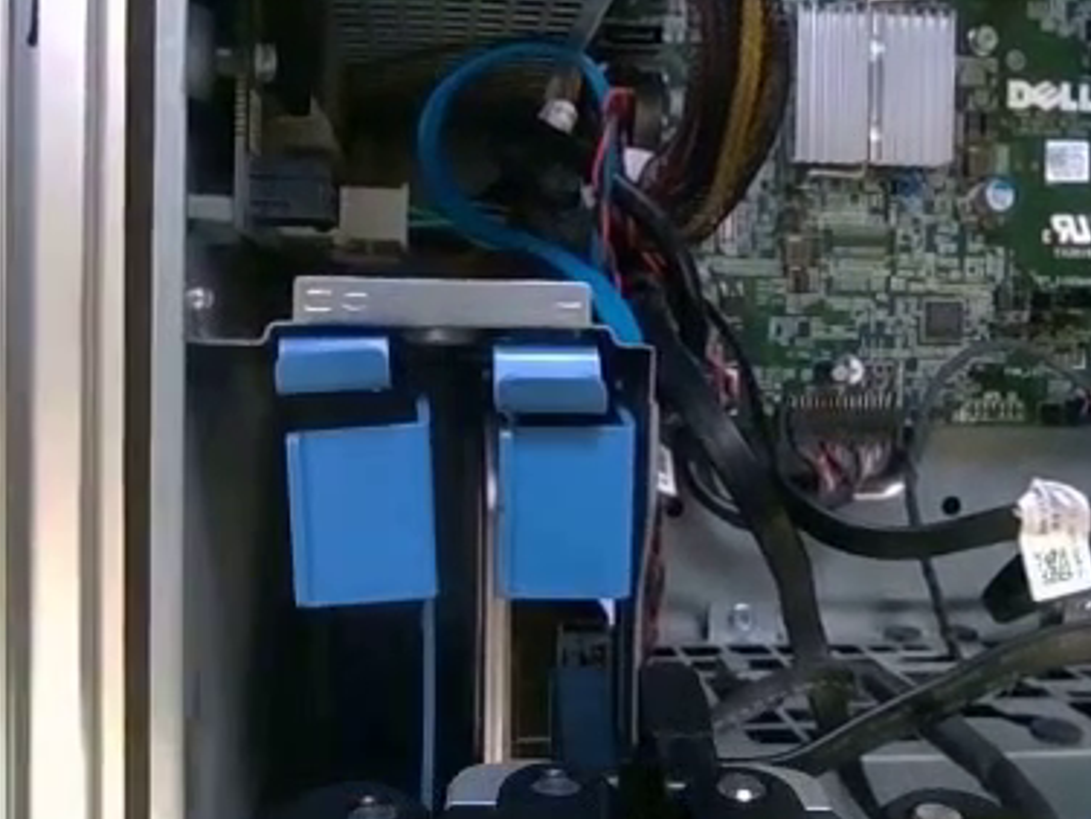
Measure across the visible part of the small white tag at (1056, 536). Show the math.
True size ≈ 2.1 cm
Edges: (1051, 484), (1062, 597)
Apparent size = √((1062 - 1051)² + (597 - 484)²) = 114 px
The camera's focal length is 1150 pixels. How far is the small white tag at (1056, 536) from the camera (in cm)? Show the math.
Depth = focal length × true size / apparent size = 1150 × 2.1 / 114 = 21.2 cm
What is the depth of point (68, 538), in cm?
32.1
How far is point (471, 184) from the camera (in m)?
0.251
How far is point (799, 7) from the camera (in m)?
0.305
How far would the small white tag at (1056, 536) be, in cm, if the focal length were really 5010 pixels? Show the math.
Depth = focal length × true size / apparent size = 5010 × 2.1 / 114 = 92.3 cm
